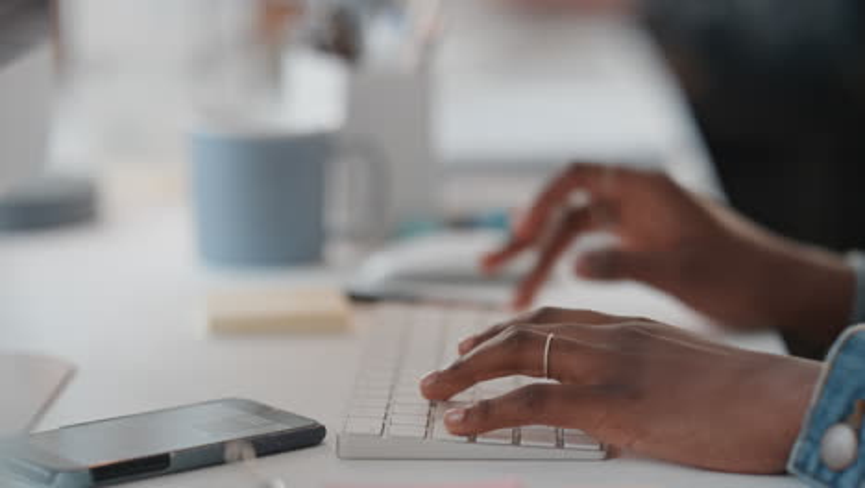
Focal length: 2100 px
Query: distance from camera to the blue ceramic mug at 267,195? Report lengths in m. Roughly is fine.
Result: 1.26 m, roughly.
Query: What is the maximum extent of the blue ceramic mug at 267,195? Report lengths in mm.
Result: I'd put the blue ceramic mug at 267,195 at 118 mm.
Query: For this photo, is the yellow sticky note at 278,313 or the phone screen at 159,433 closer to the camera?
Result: The closer one is the phone screen.
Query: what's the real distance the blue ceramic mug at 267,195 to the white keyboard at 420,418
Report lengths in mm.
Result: Straight line: 362 mm.
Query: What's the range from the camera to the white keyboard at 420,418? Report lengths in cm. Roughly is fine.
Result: 92 cm, roughly.
